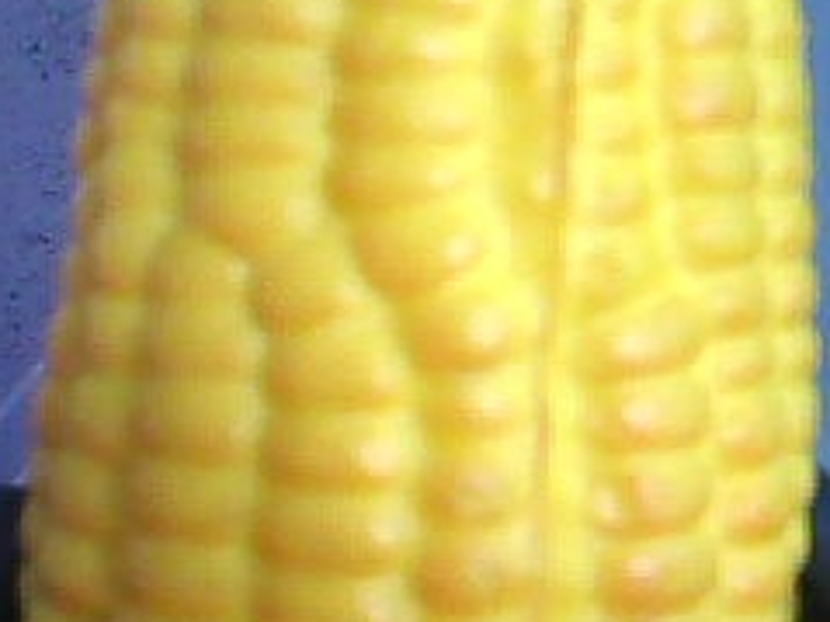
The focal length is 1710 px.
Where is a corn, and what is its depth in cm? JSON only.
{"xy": [421, 477], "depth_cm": 8.4}
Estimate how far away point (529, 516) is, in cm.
8.5
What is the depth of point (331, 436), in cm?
8.4
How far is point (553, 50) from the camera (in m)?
0.087
